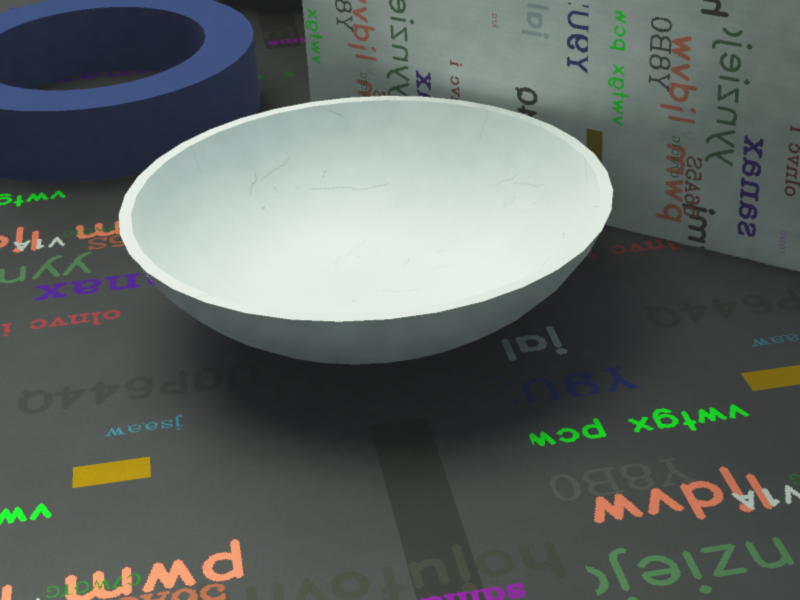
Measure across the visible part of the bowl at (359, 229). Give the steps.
Actual size: about 11.7 cm
Edges: (120, 229), (601, 229)
Apparent size = 601 - 120 = 481 px
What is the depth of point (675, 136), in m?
0.393
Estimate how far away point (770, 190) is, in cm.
38.4
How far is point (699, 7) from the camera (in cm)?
37.2
